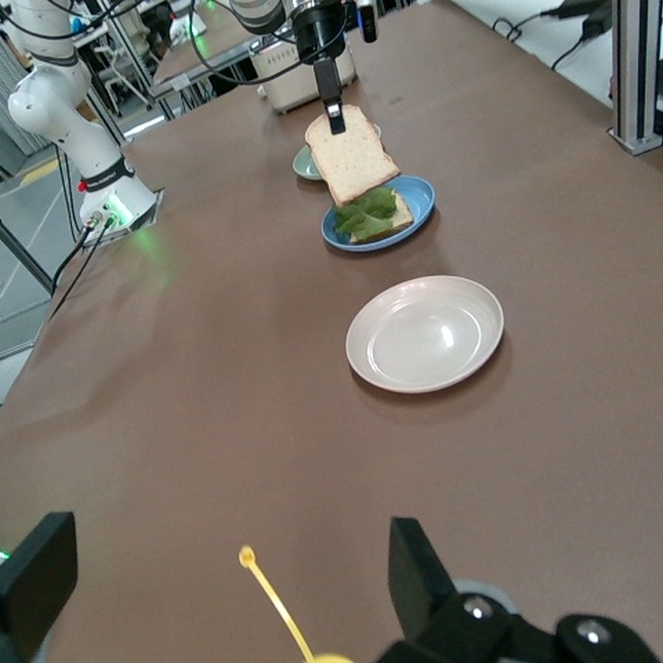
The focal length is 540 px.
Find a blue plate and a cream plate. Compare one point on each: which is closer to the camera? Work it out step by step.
Blue plate: pixel (415, 189), depth ~ 91.9 cm
Cream plate: pixel (427, 332), depth ~ 69.5 cm
Compare the depths: 69.5 < 91.9
Answer: cream plate
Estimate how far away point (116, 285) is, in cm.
118.6
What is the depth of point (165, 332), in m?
0.964
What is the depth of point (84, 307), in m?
1.175
